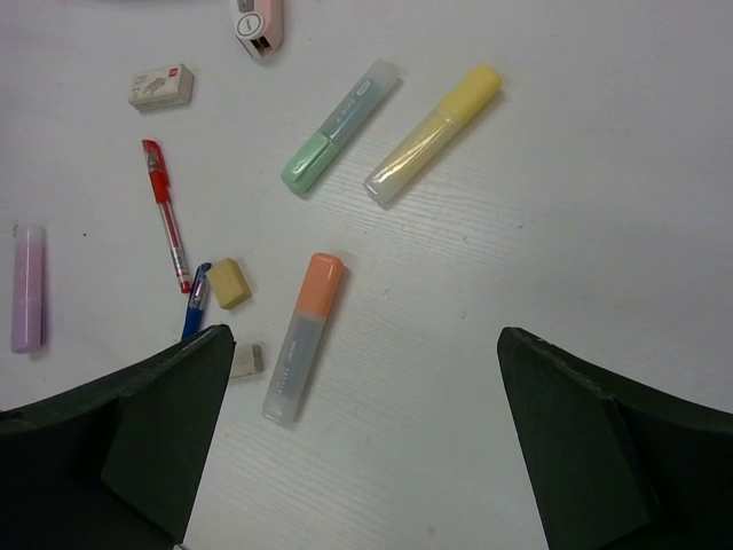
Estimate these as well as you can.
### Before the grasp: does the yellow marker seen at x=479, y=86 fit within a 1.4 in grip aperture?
Yes

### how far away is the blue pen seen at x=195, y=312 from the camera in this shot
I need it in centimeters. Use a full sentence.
The z-distance from the camera to the blue pen seen at x=195, y=312 is 34.0 cm.

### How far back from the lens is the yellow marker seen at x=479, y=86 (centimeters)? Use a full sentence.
The estimated depth of the yellow marker seen at x=479, y=86 from the camera is 30.1 cm.

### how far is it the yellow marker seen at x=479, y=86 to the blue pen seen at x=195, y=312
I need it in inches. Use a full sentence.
The Euclidean distance from the yellow marker seen at x=479, y=86 to the blue pen seen at x=195, y=312 measures 10.2 in.

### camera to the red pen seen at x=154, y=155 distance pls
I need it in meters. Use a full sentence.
The camera sees the red pen seen at x=154, y=155 at a depth of 0.386 m.

